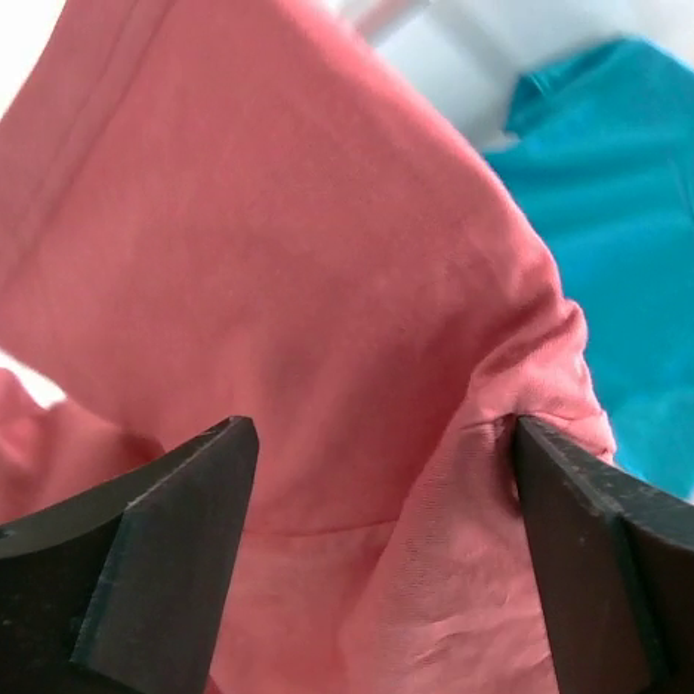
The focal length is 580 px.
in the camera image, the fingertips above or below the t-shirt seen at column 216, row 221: below
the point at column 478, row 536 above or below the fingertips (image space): below
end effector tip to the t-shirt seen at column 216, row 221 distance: 7.6 centimetres
